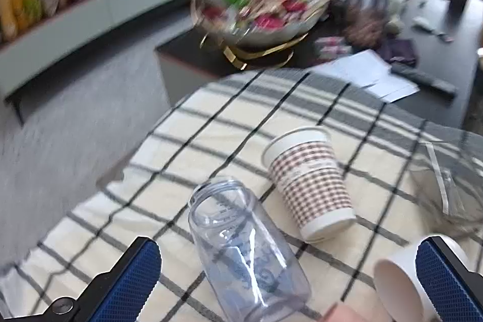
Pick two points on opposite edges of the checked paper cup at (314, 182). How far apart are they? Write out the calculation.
Real size ≈ 5.6 cm
Edge pixels: (282, 193), (341, 173)
Apparent size = √((341 - 282)² + (193 - 173)²) = 62 px
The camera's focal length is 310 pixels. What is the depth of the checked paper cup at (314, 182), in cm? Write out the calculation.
Depth = focal length × real size / apparent size = 310 × 5.6 / 62 = 28.0 cm
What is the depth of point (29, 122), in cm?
110.4
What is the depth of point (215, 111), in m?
0.407
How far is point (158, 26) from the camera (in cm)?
164.9
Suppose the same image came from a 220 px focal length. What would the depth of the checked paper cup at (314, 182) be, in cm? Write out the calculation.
Depth = focal length × real size / apparent size = 220 × 5.6 / 62 = 19.9 cm
